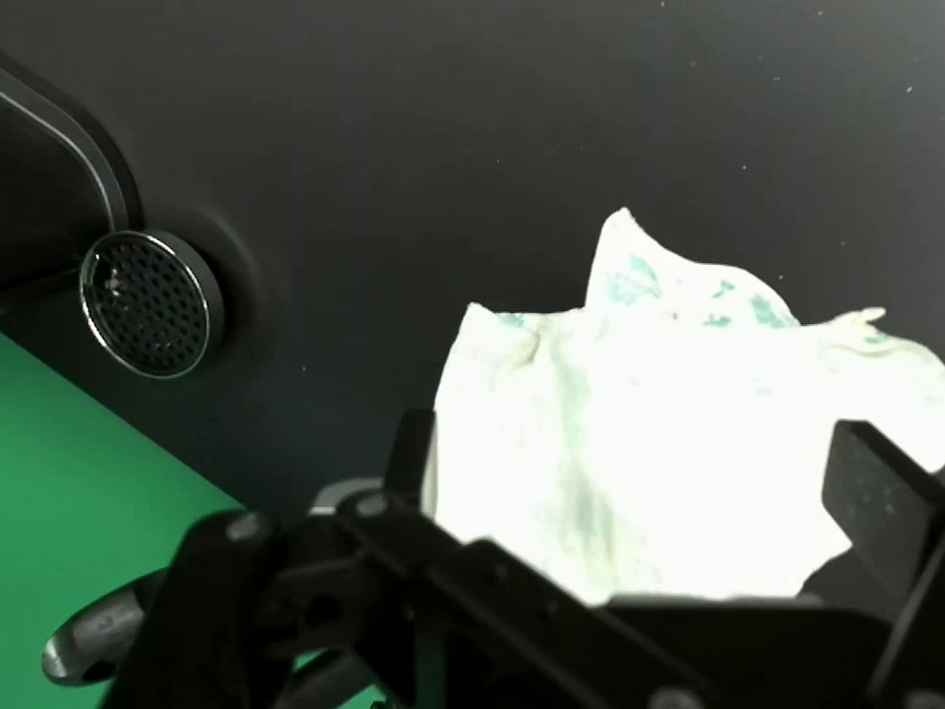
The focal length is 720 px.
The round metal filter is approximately 9.0cm in width.
